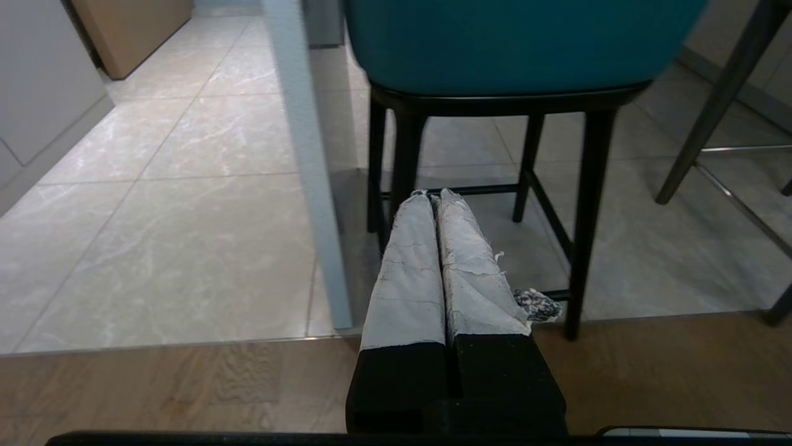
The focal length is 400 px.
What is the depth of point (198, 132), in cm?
153.1
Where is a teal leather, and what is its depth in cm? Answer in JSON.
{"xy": [435, 47], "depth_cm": 40.6}
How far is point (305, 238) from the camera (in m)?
1.095
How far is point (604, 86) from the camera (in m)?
0.460
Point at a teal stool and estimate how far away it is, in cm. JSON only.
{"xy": [460, 57], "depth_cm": 41.2}
